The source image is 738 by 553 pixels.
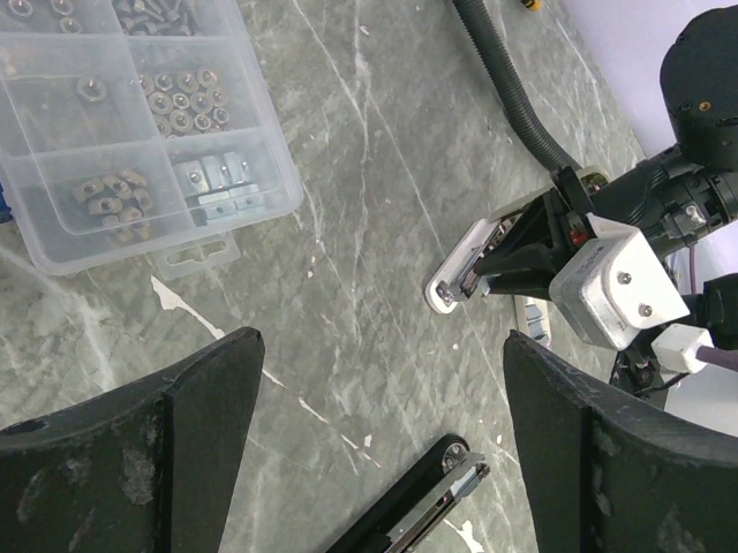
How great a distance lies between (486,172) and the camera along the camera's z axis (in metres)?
0.468

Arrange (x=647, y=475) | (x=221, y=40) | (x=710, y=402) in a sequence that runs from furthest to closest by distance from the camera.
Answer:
(x=710, y=402), (x=221, y=40), (x=647, y=475)

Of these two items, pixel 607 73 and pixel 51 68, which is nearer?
pixel 51 68

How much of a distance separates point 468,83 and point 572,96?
201mm

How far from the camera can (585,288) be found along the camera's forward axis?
0.713 feet

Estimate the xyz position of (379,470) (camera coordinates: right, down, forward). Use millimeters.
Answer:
(8, 136, 347)

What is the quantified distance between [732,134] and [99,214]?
290mm

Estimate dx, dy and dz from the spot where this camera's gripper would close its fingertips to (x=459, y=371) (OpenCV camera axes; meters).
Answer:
(0.072, 0.060, 0.259)

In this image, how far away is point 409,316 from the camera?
1.262ft

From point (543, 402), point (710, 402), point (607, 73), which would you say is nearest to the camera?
point (543, 402)

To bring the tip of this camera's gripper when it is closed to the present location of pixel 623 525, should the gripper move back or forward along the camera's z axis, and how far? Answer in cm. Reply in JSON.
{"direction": "back", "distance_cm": 8.2}

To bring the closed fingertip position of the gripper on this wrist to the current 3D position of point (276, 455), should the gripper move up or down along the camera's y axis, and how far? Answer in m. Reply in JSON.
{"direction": "down", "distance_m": 0.091}

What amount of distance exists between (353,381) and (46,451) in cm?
29.0

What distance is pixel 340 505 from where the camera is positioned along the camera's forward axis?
12.82 inches

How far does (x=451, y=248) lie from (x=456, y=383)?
0.114m

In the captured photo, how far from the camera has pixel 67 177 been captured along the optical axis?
0.734 ft

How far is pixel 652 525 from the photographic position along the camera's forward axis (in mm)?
59

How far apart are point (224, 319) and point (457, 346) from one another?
198 millimetres

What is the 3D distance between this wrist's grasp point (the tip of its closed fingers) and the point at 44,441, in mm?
93

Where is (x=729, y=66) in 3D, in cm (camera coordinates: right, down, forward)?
(16.2, -9.4, 21.1)

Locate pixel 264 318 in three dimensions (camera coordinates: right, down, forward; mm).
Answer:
(-64, 26, 313)

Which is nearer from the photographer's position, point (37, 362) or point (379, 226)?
point (37, 362)

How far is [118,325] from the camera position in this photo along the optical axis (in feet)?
0.867

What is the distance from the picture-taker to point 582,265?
0.748 feet

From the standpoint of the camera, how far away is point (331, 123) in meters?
0.367

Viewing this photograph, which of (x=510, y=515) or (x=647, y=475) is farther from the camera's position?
(x=510, y=515)

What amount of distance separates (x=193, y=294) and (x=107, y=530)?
0.226 metres
